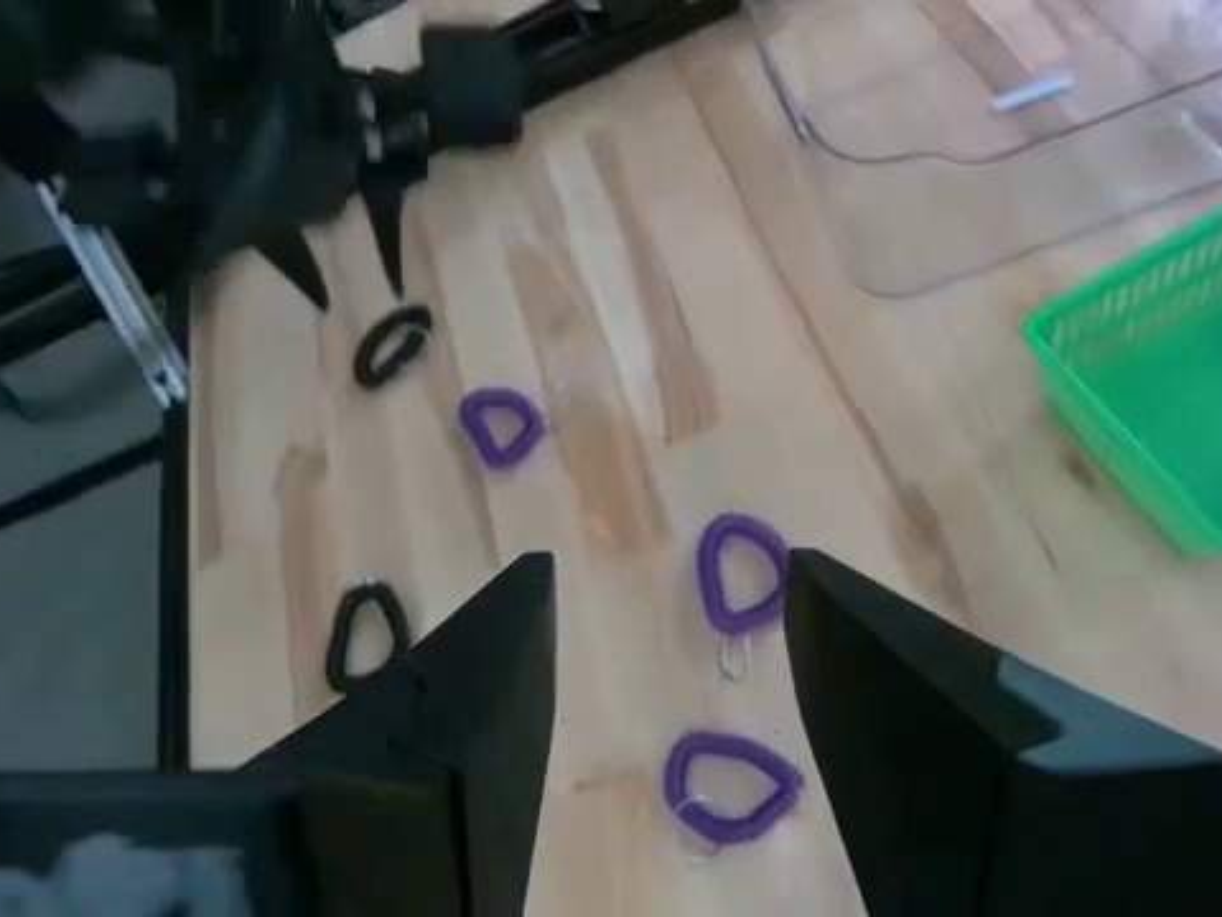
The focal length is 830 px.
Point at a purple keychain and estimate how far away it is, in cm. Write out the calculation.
Position in the image: (744, 571)
Edge pixels: (743, 515), (743, 676)
Apparent size = 676 - 515 = 161 px
Physical size: about 7.2 cm
Depth = focal length * physical size / apparent size = 830 * 7.2 / 161 = 37.1 cm
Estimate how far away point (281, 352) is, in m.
0.534
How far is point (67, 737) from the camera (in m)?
1.514
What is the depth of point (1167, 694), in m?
0.306
